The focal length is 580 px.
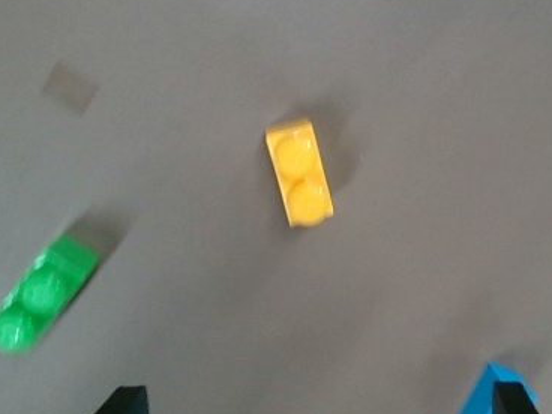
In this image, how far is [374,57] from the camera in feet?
1.32

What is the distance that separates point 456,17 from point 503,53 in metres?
0.04

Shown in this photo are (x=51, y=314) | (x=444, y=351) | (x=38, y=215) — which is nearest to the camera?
(x=51, y=314)

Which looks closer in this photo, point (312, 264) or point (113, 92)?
point (113, 92)

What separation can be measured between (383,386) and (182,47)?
0.991 ft

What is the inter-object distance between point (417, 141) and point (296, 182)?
0.10m

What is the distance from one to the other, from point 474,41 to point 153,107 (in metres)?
0.23

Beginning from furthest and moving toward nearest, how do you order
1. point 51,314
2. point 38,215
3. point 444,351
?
point 444,351, point 38,215, point 51,314

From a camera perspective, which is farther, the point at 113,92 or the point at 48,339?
the point at 48,339

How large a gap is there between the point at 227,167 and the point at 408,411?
251mm

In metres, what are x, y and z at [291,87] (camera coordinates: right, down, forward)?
(0.012, -0.084, 0.405)

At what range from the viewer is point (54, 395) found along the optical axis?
45.8 cm

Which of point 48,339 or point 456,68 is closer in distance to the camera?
point 456,68

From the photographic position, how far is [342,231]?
0.43 m

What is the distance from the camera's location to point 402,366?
0.47 metres

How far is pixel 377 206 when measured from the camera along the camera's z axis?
0.43 m

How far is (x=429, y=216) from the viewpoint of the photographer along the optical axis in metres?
0.43

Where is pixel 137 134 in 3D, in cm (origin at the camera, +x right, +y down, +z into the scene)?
(-9.3, -5.0, 41.0)

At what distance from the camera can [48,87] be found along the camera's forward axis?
40.1cm

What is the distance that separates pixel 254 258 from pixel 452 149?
0.552 ft

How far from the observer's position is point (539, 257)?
44.7 centimetres

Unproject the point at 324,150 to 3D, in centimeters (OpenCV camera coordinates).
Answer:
(3.6, -4.1, 41.8)

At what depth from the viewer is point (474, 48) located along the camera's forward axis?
0.40 meters
